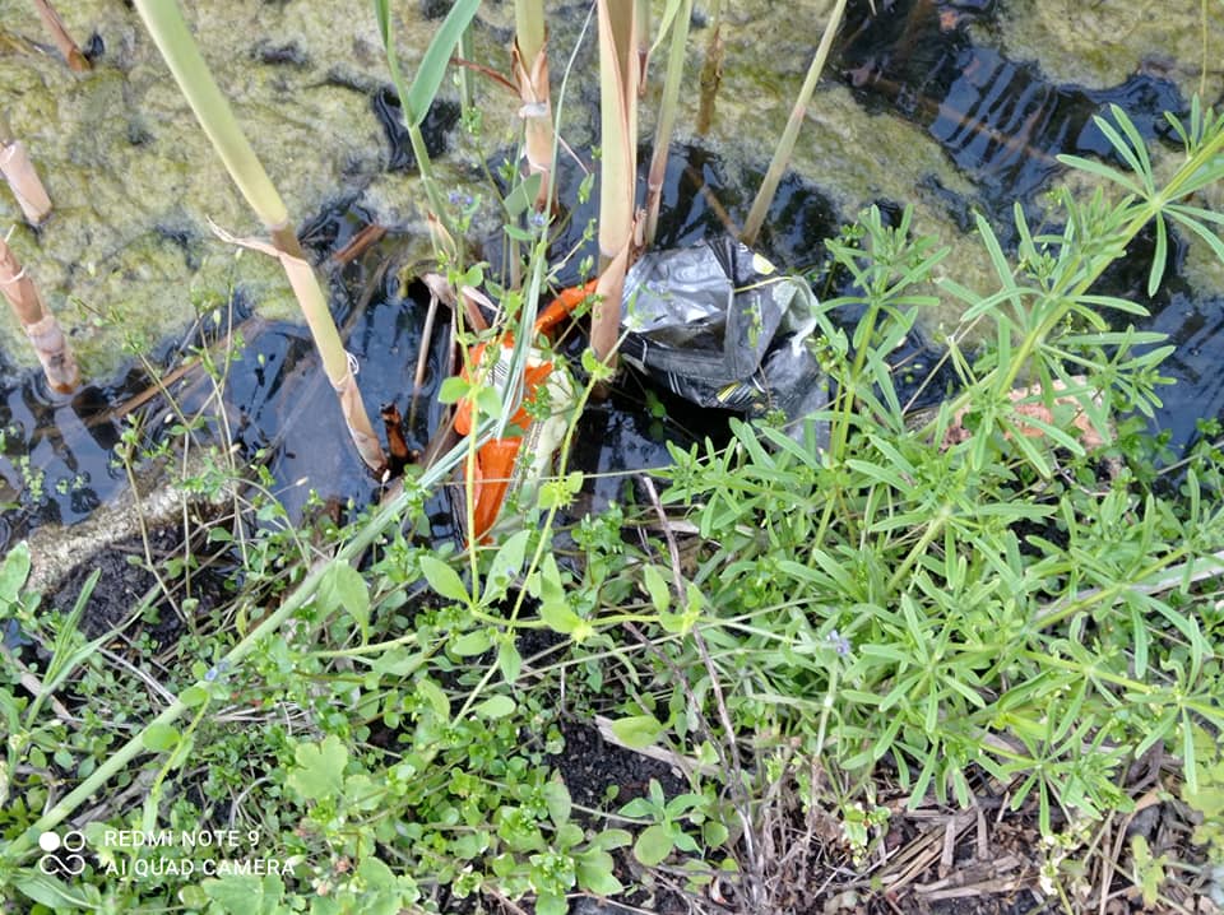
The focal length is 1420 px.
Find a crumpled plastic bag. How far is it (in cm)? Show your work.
Position in the image: (724, 330)
Edge pixels: (627, 277), (826, 386)
Size in pixels = √((826 − 627)² + (386 − 277)²) = 227 px
Physical size ≈ 10.8 cm
Distance from the camera = focal length × physical size ÷ size in pixels = 1420 × 10.8 ÷ 227 = 67.6 cm
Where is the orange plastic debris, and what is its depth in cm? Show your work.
Position in the image: (509, 446)
Edge pixels: (471, 535), (562, 291)
Size in pixels = √((562 − 471)² + (535 − 291)²) = 260 px
Physical size ≈ 12.2 cm
Distance from the camera = focal length × physical size ÷ size in pixels = 1420 × 12.2 ÷ 260 = 66.6 cm
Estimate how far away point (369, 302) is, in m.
0.703
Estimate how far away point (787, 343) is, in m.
0.682
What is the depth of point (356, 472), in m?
0.680
